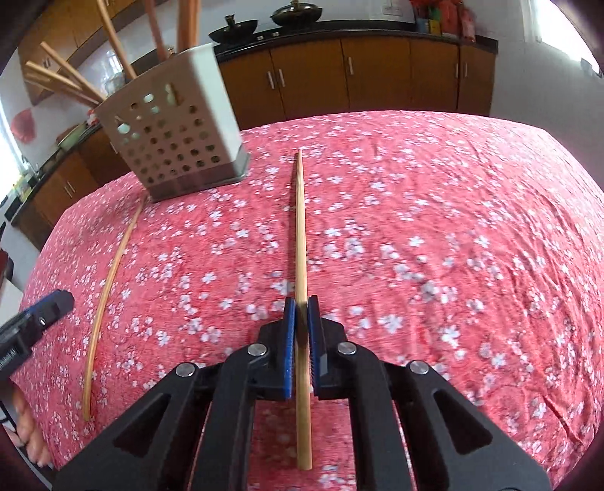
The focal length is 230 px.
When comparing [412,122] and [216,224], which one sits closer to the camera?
[216,224]

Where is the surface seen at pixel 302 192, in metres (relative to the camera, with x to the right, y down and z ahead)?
(0.001, -0.045, 0.192)

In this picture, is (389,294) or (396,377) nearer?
(396,377)

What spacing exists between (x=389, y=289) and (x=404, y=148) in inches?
6.73

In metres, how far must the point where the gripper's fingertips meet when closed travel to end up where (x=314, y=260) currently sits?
0.035

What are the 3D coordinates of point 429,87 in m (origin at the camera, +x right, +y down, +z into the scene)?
(0.792, -0.982, 1.032)

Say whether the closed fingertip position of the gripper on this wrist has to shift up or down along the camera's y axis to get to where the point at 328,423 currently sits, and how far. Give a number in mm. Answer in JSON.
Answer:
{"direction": "down", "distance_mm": 50}

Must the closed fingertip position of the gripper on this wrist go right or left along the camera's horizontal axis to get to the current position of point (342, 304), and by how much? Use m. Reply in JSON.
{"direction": "right", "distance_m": 0.022}

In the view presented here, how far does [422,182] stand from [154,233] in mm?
262

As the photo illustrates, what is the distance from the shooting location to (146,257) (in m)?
0.183

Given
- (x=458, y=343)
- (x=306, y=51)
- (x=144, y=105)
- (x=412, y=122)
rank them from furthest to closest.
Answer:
(x=306, y=51)
(x=412, y=122)
(x=144, y=105)
(x=458, y=343)

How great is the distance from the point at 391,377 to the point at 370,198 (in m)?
0.141

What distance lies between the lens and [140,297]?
0.154 metres

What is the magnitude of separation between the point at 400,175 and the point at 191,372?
210 mm

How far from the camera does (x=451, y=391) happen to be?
51mm

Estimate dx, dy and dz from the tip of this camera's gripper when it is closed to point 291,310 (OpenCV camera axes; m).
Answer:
(-0.006, -0.006, -0.023)

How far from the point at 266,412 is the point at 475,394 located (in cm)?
11.1

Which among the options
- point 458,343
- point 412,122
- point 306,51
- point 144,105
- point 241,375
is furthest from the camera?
point 306,51

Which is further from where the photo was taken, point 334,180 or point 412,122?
point 412,122

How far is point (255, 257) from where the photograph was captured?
161mm

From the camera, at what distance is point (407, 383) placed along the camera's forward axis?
2.41 inches

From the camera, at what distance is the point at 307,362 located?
108 mm

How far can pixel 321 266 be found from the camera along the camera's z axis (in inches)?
5.75

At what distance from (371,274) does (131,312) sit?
0.602ft

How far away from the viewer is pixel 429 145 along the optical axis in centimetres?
22.0

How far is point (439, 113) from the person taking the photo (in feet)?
0.927

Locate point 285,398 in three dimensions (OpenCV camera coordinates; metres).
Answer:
(-0.005, 0.051, 0.065)
